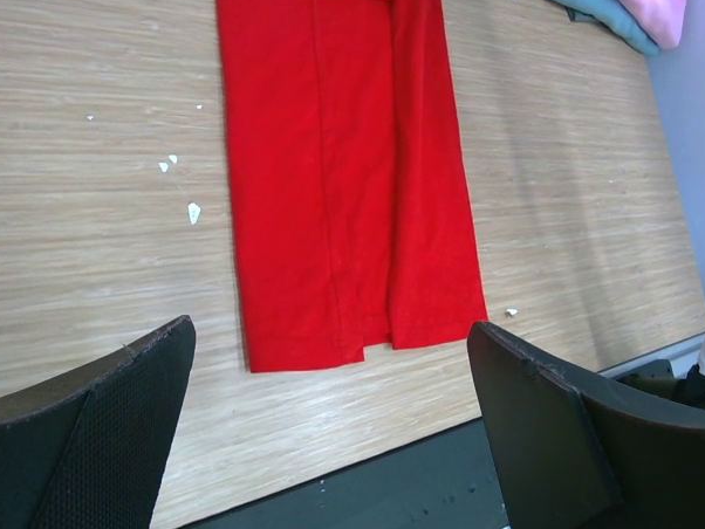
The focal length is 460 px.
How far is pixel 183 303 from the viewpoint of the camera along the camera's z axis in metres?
0.338

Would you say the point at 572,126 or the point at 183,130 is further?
the point at 572,126

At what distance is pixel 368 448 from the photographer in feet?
1.286

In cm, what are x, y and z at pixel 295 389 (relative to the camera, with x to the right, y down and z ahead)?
(-4.6, 10.1, 36.9)

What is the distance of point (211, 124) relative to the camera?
373mm

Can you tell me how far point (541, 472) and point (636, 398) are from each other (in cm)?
2.7

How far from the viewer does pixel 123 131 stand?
338 millimetres

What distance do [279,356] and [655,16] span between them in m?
0.747

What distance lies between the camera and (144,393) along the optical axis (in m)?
0.107

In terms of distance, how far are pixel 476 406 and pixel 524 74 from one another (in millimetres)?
418

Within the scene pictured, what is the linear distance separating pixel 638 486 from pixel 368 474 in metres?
0.351

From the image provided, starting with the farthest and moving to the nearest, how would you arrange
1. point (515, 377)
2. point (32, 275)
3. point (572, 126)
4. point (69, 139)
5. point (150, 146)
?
point (572, 126) → point (150, 146) → point (69, 139) → point (32, 275) → point (515, 377)

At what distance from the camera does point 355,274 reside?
16.17 inches

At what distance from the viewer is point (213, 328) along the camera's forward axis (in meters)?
0.346

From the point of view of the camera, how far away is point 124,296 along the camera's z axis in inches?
12.57

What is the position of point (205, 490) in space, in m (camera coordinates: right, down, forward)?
(-0.105, 0.162, 0.323)

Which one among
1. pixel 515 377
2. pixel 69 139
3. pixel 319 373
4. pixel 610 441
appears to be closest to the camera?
pixel 610 441

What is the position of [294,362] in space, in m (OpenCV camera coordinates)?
(-0.046, 0.077, 0.362)

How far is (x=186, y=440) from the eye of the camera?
32.3 centimetres

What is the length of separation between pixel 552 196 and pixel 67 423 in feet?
1.943

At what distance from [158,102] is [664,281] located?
0.701m

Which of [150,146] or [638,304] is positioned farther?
[638,304]

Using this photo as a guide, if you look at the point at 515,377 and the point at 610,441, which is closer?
the point at 610,441
